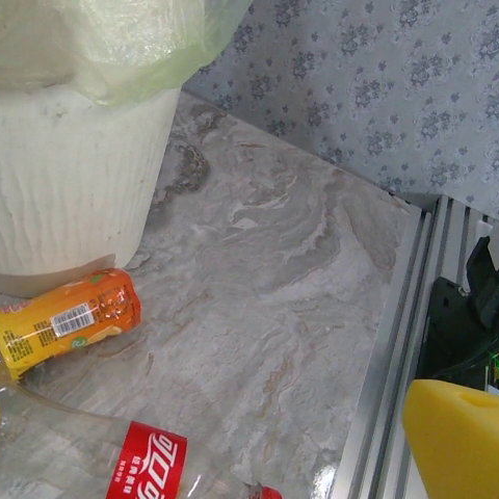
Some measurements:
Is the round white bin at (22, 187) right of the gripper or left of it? Left
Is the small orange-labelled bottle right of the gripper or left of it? Left
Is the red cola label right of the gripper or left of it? Left
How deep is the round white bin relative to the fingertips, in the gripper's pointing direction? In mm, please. 202 mm
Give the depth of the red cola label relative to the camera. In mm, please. 279 mm
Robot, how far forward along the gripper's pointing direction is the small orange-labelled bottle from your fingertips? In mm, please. 211 mm
